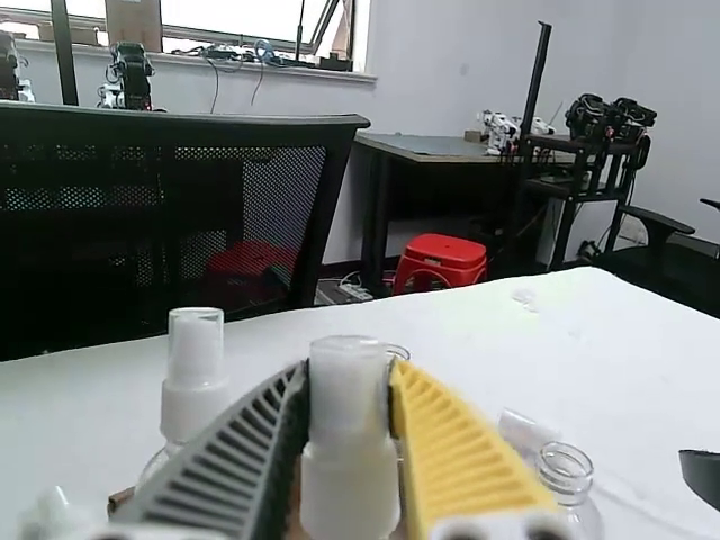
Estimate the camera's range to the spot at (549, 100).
3005 mm
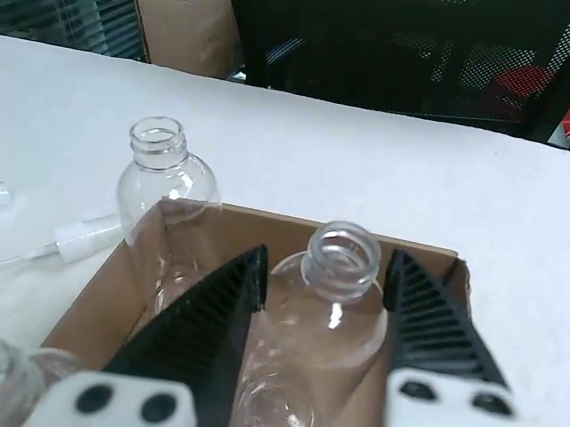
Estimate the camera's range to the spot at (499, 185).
337 mm
